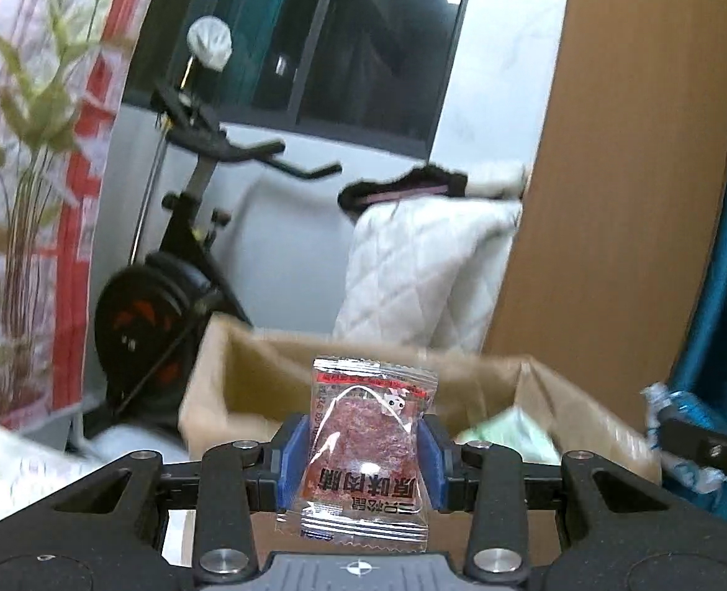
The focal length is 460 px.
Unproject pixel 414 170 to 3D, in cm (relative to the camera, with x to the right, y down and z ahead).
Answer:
(11.4, -28.1, 101.5)

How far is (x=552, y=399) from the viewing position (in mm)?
376

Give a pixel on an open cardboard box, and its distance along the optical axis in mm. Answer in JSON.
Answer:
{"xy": [246, 385], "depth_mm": 357}

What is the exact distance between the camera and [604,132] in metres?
0.579

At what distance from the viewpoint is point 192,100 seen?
1148mm

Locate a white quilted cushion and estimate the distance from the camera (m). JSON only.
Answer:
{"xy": [420, 267], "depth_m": 0.807}

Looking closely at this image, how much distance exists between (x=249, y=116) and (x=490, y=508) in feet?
5.295

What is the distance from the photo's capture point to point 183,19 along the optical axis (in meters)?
1.436

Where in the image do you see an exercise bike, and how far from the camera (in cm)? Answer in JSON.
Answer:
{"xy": [172, 292], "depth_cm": 113.4}

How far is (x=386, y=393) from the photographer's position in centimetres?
14.2

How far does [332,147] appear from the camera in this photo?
50.81 inches

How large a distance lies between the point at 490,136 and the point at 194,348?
0.972 meters

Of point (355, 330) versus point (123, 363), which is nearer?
point (355, 330)

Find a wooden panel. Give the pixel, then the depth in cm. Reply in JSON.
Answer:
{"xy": [619, 174], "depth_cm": 58.2}

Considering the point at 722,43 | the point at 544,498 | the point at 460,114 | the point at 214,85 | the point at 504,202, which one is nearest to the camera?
the point at 544,498

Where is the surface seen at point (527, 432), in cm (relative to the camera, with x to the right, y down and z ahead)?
(14.3, 11.8, 37.5)

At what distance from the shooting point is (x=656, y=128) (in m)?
0.553

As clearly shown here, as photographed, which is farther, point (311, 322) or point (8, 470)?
point (311, 322)

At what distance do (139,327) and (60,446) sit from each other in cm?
40.6

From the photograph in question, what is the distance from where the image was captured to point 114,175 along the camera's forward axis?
1.292 meters

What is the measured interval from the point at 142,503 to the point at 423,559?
51 mm

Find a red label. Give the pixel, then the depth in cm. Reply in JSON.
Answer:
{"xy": [367, 447], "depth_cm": 13.2}
